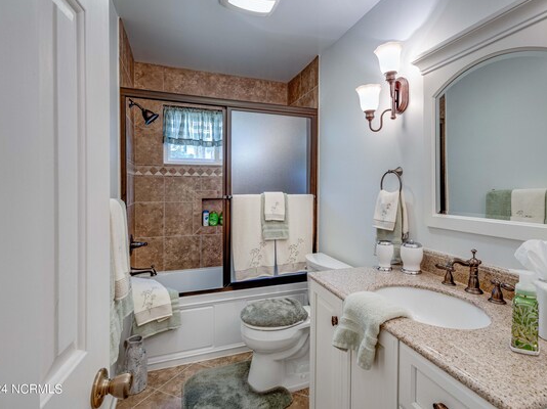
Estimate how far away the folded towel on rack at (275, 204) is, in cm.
247.3
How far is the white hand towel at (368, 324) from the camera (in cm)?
110.0
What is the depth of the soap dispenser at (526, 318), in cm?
79.1
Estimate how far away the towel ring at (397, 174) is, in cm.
176.4
